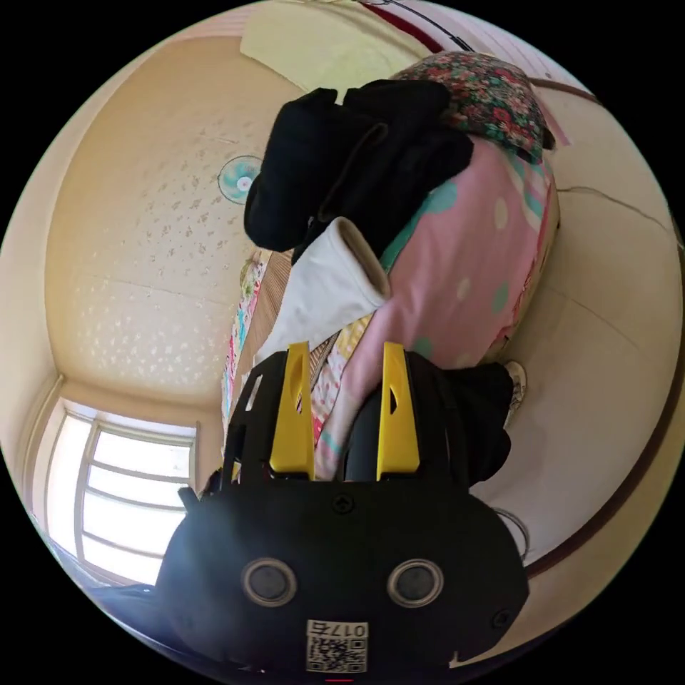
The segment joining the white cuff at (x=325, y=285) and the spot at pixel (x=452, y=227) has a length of 17.6 centimetres.
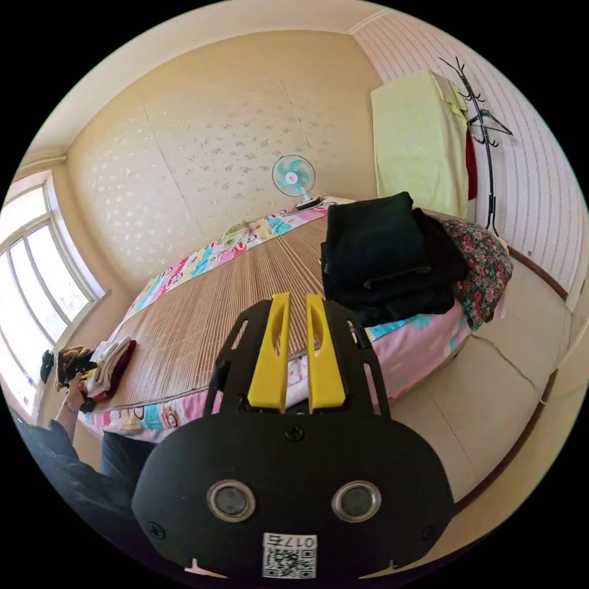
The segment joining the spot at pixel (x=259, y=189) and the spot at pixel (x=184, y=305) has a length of 150.5 centimetres.
